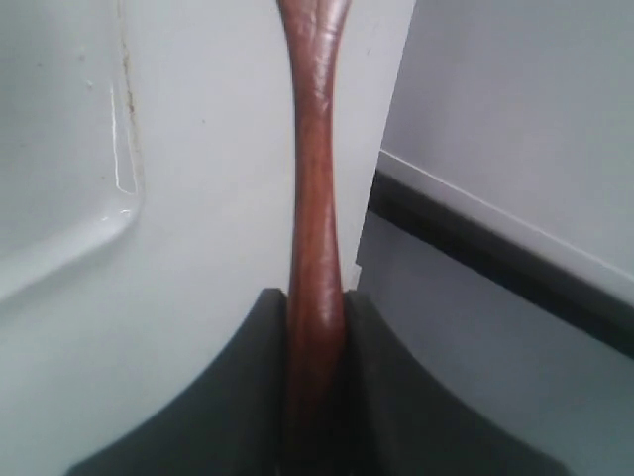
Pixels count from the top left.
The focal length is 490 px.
Q1. If I'm looking through this camera, how far away is the point at (141, 239)? A rough figure will do.
A1. around 34 centimeters

Q2. Does the point at (629, 314) appear deeper in the image than the wooden spoon @ (315, 198)?
A2. yes

Q3. How much distance lies between the point at (321, 53) and the wooden spoon @ (315, 198), point to point? A rough figure will do.
A3. around 3 centimeters

Q4. Which sits in front relative to the camera, the point at (313, 68) or the point at (387, 292)?
A4. the point at (313, 68)

